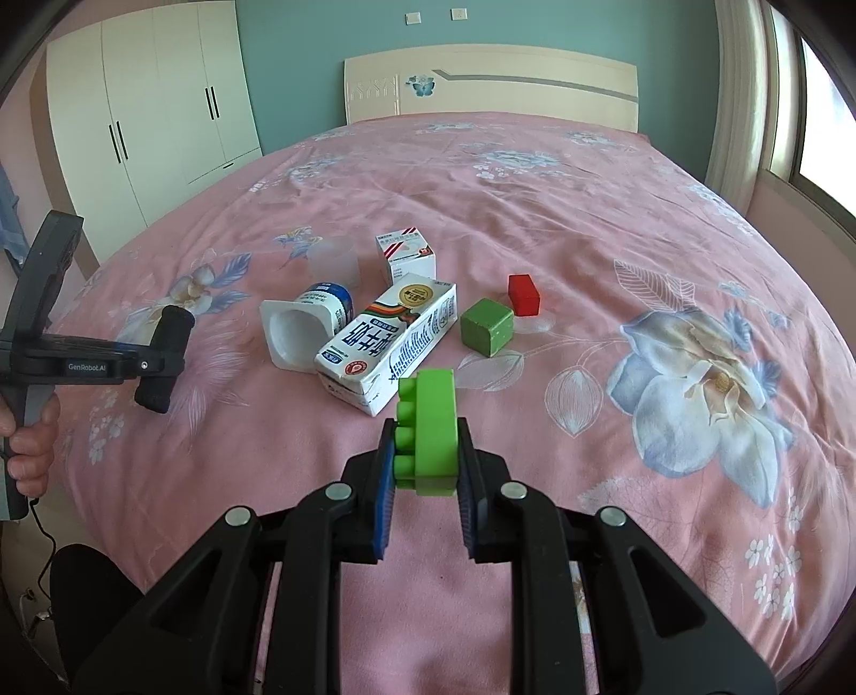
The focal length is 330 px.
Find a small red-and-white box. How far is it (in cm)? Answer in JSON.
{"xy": [409, 256], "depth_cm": 28.9}
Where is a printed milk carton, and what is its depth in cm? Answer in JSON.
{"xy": [387, 342], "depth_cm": 22.2}
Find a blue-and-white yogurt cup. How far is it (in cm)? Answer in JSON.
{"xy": [304, 326], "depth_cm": 23.5}
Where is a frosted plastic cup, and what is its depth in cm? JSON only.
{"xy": [332, 260], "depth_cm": 28.6}
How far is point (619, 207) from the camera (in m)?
0.457
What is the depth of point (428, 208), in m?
0.468
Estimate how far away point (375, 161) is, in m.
0.766
